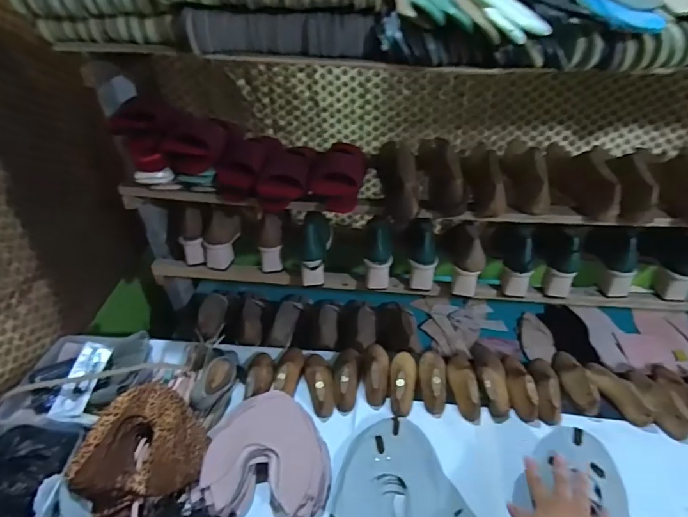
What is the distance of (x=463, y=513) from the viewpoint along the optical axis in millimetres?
660

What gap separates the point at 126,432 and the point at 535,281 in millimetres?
805

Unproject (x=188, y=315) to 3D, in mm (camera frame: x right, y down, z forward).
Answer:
(-414, 151, 1170)

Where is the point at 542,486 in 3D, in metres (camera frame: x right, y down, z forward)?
(0.281, 0.323, 0.621)

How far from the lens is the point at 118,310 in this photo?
1.23 metres

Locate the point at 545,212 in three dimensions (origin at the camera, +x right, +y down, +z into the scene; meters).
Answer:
(0.351, -0.080, 0.765)

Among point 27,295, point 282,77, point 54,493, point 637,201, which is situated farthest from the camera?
point 282,77

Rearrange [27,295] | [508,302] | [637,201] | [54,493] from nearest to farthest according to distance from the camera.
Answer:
[54,493], [637,201], [27,295], [508,302]

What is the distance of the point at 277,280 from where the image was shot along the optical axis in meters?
0.96

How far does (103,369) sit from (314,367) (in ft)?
1.31

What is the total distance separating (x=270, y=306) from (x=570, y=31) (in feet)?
2.79

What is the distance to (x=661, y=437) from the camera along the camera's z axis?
0.76m

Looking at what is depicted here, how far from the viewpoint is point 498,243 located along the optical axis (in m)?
0.90

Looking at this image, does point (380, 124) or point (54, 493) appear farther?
point (380, 124)

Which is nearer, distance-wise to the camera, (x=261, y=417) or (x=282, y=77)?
(x=261, y=417)

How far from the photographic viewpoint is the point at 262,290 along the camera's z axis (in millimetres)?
1310

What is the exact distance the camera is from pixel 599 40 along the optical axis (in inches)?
22.96

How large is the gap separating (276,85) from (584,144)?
0.75 meters

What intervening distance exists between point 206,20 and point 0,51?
406mm

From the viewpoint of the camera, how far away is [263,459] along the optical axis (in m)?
0.70

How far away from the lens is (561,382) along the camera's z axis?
0.84 meters

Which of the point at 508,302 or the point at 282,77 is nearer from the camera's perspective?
the point at 282,77

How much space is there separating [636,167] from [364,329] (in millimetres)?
607
